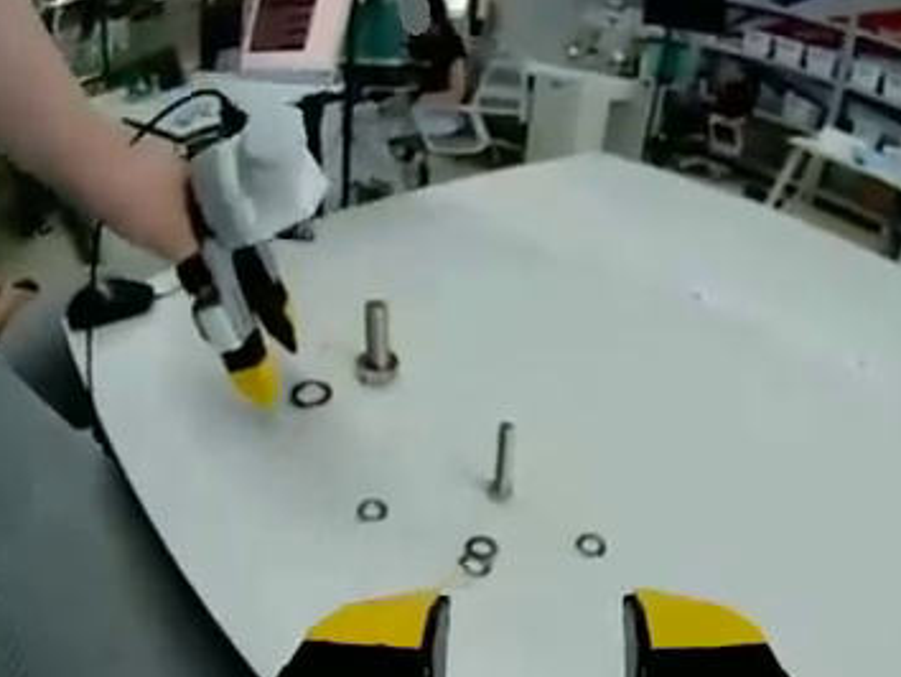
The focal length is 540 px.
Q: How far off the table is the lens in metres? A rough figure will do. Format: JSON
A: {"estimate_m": 0.27}
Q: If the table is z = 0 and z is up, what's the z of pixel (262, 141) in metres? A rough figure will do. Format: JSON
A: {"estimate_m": 0.21}
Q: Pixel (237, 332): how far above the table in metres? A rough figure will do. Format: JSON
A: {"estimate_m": 0.09}
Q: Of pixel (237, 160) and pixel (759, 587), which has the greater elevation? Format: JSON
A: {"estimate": "pixel (237, 160)"}
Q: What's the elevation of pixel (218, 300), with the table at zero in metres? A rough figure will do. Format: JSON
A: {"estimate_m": 0.11}
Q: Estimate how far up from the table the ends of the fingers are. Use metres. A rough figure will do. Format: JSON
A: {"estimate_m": 0.16}
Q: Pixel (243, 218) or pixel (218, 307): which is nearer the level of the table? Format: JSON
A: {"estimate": "pixel (218, 307)"}
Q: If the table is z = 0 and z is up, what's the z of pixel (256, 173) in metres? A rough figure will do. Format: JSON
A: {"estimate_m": 0.19}
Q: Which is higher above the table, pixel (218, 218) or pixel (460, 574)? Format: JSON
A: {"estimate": "pixel (218, 218)"}
